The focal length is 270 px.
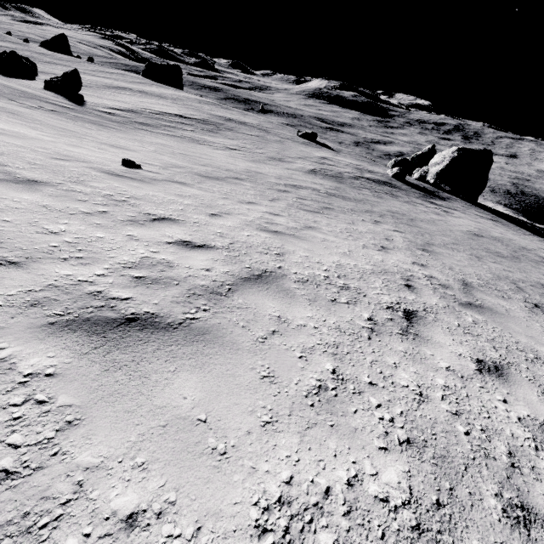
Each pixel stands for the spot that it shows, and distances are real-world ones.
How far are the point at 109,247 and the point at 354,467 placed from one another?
3.13 m

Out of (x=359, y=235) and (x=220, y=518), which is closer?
(x=220, y=518)

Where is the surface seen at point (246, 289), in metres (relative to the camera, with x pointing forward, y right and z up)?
(3.17, -0.29, -0.20)

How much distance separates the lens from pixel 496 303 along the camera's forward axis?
607 centimetres

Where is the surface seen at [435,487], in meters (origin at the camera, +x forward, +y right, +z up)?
(1.63, 0.98, -1.29)

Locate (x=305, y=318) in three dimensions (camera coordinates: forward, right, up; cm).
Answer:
(299, 37, -51)

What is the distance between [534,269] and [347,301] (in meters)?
13.0

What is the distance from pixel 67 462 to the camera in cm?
118

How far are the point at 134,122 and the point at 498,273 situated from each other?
23.7 m

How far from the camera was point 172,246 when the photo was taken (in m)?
3.63

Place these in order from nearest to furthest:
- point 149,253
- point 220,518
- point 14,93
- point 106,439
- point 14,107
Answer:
point 220,518
point 106,439
point 149,253
point 14,107
point 14,93

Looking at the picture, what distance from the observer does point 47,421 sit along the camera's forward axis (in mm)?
1297

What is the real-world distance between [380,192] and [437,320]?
17.8 m

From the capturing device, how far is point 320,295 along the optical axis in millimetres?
3613

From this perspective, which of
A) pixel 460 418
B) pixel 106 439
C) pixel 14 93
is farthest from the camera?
pixel 14 93

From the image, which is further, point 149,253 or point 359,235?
point 359,235

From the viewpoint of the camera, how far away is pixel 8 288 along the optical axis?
202 centimetres

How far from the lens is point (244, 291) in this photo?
123 inches

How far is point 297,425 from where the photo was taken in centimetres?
172

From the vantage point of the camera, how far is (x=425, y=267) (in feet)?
22.9

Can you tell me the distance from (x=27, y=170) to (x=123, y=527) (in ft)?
19.8

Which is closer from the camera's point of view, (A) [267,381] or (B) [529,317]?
(A) [267,381]

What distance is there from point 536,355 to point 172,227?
5.88 meters
